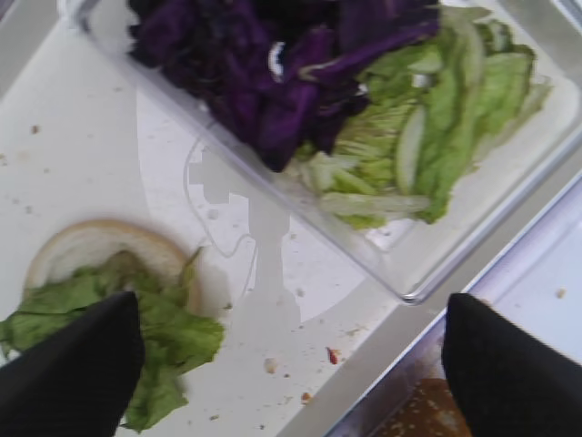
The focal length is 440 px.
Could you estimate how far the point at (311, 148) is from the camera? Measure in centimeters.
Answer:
21.9 cm
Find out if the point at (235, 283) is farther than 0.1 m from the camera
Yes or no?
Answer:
yes
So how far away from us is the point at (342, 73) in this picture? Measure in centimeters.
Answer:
20.4 cm
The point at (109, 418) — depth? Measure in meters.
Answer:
0.102 m
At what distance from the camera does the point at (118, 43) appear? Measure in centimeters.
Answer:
18.9 cm
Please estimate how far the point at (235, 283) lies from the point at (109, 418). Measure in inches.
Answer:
5.8 in
